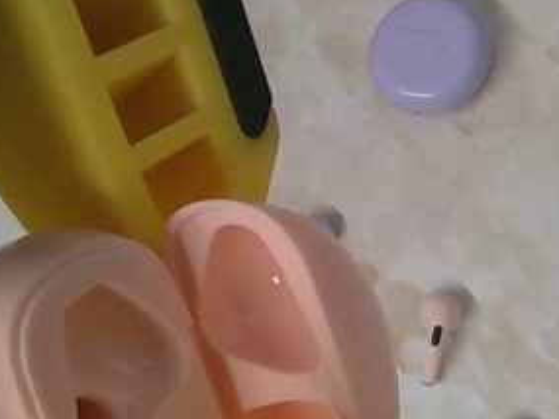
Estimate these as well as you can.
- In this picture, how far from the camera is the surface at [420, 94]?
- Seen from the camera, the surface at [420, 94] lies at a depth of 29.3 cm.
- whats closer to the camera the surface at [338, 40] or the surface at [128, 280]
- Between the surface at [338, 40] and the surface at [128, 280], the one more in the foreground is the surface at [128, 280].
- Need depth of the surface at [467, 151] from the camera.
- From the lens, the surface at [467, 151] is about 29.6 cm away.
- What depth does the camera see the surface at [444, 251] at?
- The surface at [444, 251] lies at roughly 29.2 cm from the camera.
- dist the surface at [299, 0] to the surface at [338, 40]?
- The surface at [299, 0] and the surface at [338, 40] are 3.1 cm apart.
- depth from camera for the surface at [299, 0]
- Seen from the camera, the surface at [299, 0] lies at a depth of 35.1 cm.
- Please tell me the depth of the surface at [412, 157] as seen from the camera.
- The surface at [412, 157] appears at a camera distance of 30.7 cm.
